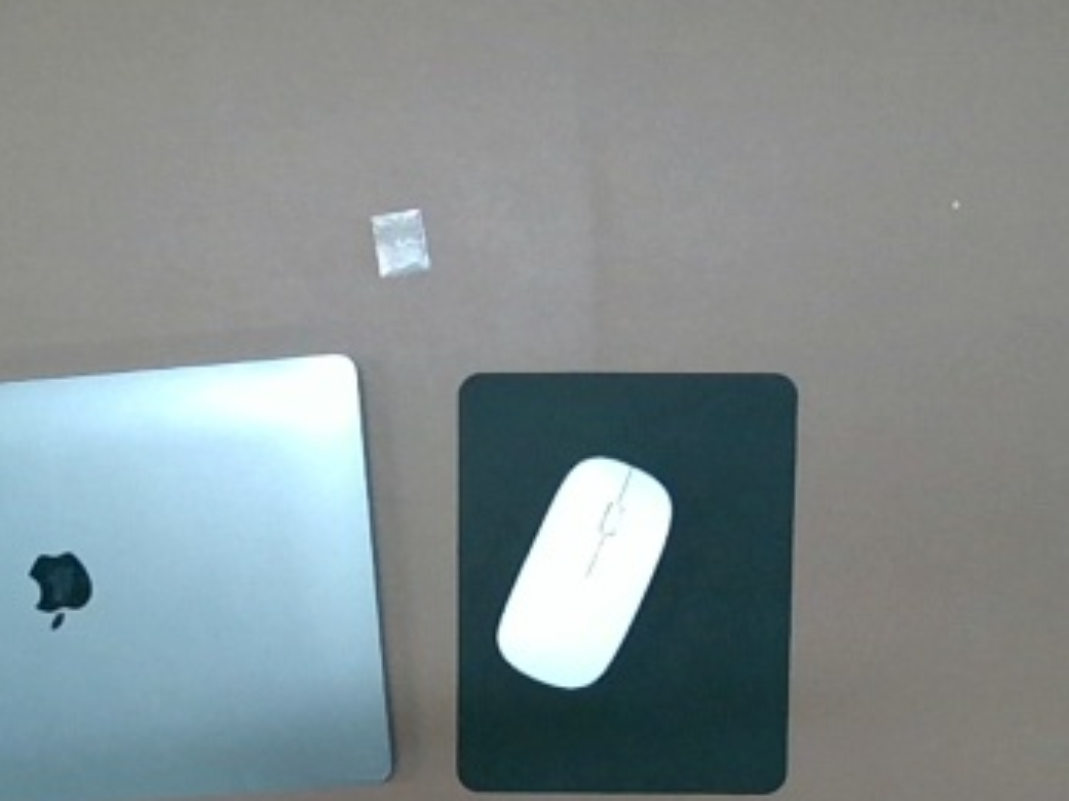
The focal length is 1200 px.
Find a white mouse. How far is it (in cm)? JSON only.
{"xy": [599, 543], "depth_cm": 57.9}
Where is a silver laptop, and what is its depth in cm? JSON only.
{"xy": [93, 589], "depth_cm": 57.8}
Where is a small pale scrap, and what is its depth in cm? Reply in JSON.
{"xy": [402, 229], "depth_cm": 57.1}
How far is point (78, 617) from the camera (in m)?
0.58
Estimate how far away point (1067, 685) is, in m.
0.58
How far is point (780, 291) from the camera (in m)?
0.57
